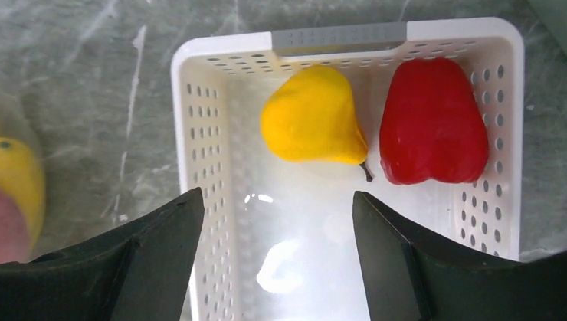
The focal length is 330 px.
(1) Estimate the camera's range to the white basket near (191,126). Use cm. Format: JSON
Solution: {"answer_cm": 22.4}
(2) Give the depth of the red pepper near (430,121) relative to the camera. Use cm. Format: JSON
Solution: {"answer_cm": 21.1}
(3) what is distance of the yellow lemon near (312,116) to the camera
Use cm. Format: JSON
Solution: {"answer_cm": 21.9}
(4) the spot at pixel (545,307) vs the spot at pixel (347,273), which is further away
Format: JSON
Solution: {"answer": "spot at pixel (347,273)"}
(5) I need to know which of the spot at pixel (388,118) and the spot at pixel (170,9) is farther from the camera. Format: JSON
Solution: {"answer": "spot at pixel (170,9)"}
(6) Depth reading at the spot at pixel (319,80) in cm? Format: JSON
Solution: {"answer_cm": 22.4}
